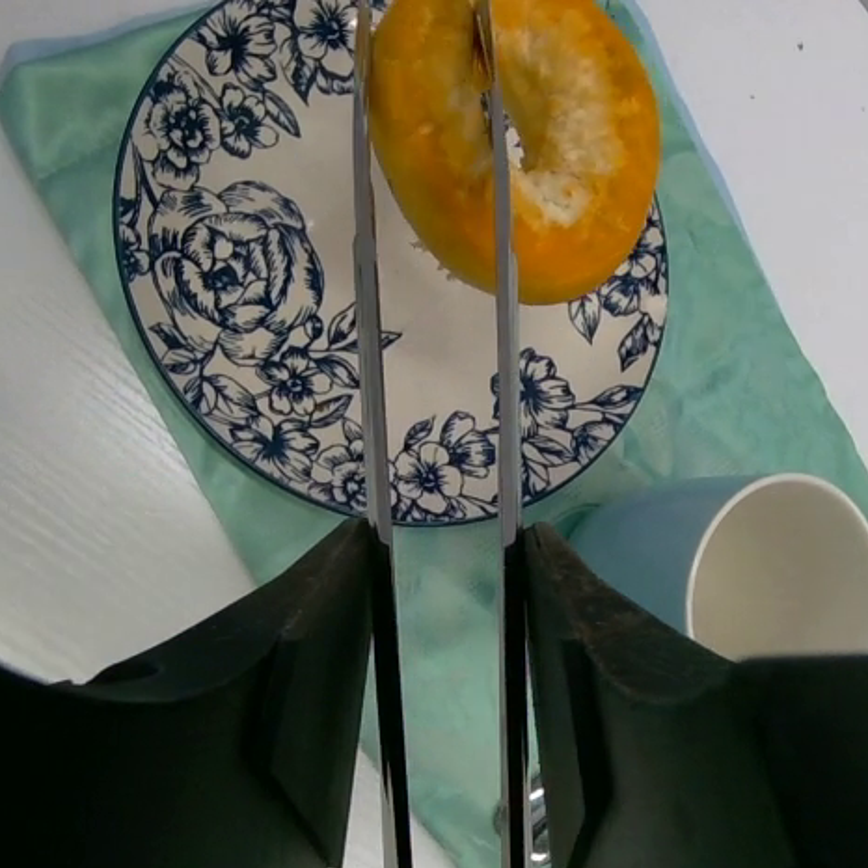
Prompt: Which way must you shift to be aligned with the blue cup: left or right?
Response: Right for the blue cup.

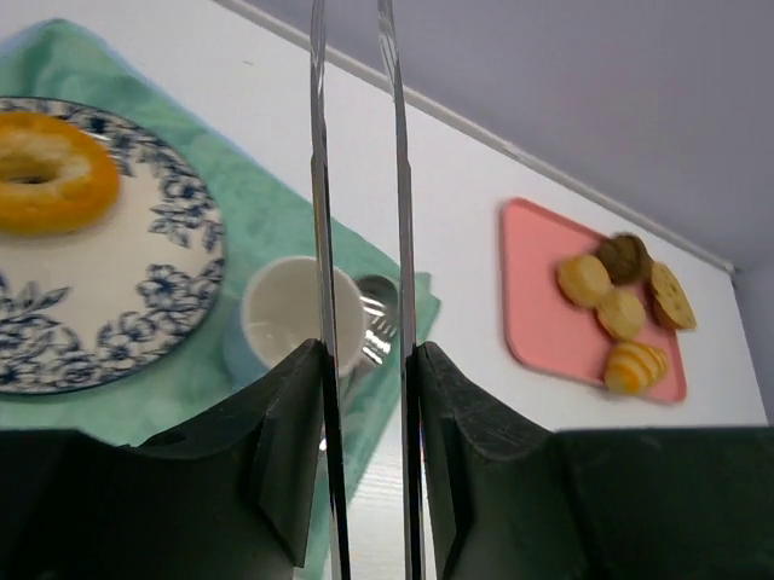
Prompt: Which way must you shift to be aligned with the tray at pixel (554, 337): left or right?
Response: Right for the tray.

